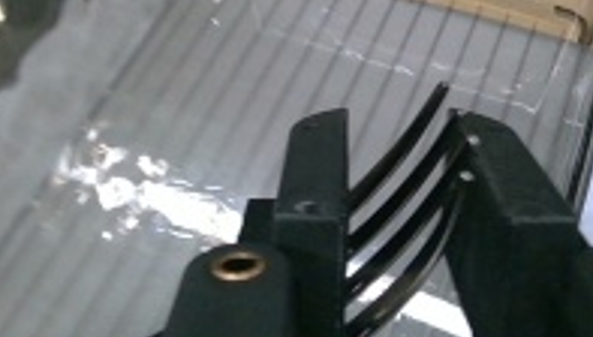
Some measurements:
From where the picture was taken, pixel (70, 269) is about 20 cm away.
The z-distance from the camera to pixel (167, 251) is 20 cm.
In camera coordinates, pixel (272, 22) has a depth of 24 cm.
In camera coordinates, pixel (10, 242) has a depth of 21 cm.
Looking through the camera, pixel (82, 67) is about 22 cm away.
